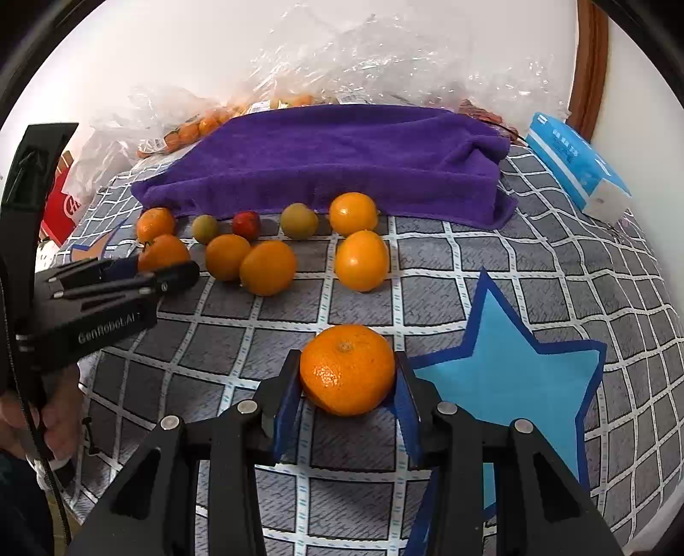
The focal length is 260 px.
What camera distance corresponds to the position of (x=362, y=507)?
0.288ft

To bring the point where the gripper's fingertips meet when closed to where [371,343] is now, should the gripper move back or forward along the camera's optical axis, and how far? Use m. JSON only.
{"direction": "back", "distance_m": 0.025}

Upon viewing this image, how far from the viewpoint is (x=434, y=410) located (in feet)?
0.23

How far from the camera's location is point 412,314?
146 millimetres

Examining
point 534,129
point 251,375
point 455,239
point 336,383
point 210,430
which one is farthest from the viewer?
point 534,129

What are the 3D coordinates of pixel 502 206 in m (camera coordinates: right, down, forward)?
(0.130, -0.071, 0.186)

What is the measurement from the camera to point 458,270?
0.16m

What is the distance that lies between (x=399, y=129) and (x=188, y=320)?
302mm

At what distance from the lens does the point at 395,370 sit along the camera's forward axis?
0.10 meters

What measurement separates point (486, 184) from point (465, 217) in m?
0.03

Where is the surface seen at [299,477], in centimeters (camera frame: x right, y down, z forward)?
(-2.2, 8.4, 9.6)

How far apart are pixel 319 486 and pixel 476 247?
0.576 feet

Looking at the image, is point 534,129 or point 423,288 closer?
point 423,288

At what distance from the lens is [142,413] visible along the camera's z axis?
0.11 meters

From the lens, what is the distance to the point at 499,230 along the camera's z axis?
183mm

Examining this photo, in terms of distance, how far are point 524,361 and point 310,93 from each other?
473 mm

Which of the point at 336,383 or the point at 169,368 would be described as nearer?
the point at 336,383

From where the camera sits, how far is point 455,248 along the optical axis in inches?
6.75

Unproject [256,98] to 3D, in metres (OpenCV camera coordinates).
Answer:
(-0.162, -0.344, 0.358)

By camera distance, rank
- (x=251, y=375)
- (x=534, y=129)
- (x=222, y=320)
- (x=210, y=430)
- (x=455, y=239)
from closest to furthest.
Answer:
(x=210, y=430)
(x=251, y=375)
(x=222, y=320)
(x=455, y=239)
(x=534, y=129)

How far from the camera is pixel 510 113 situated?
305 mm

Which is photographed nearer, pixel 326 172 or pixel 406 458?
pixel 406 458

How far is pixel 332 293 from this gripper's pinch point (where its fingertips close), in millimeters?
48

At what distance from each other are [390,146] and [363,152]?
1.38 inches

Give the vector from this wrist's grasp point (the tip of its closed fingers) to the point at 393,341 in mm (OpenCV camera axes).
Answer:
(24, -9, 8)

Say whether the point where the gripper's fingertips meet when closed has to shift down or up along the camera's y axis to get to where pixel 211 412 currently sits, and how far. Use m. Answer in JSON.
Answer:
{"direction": "down", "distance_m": 0.026}

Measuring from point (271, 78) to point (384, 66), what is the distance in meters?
0.20
